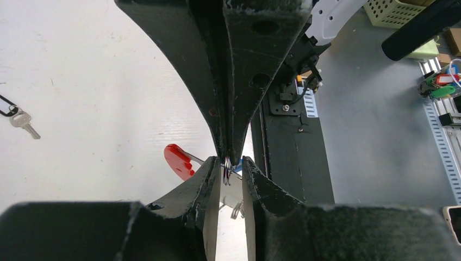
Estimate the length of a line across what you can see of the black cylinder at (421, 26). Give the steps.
True size ≈ 6.7 cm
Opposite edges: (415, 16), (430, 39)
Apparent size = √((430 − 415)² + (39 − 16)²) = 27 px
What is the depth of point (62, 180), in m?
0.351
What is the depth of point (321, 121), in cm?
51.6
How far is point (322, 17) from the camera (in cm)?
35.2
